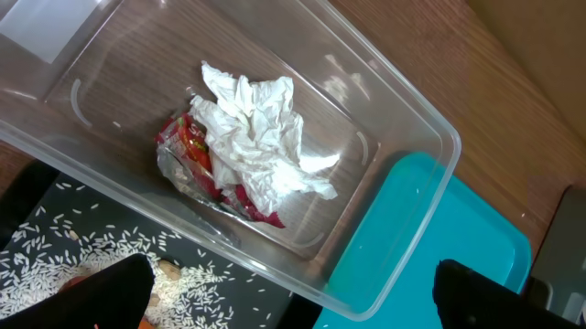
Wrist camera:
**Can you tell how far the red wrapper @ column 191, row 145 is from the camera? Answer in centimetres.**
About 25 centimetres from the camera.

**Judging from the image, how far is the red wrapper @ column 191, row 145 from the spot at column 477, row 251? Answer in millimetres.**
That's roughly 421 millimetres.

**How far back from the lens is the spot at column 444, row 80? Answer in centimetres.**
I'd say 39 centimetres.

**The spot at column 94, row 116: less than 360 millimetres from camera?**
Yes

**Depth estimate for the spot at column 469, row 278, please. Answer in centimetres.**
Roughly 8 centimetres.

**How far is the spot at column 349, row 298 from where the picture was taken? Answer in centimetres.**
It's roughly 26 centimetres from the lens.

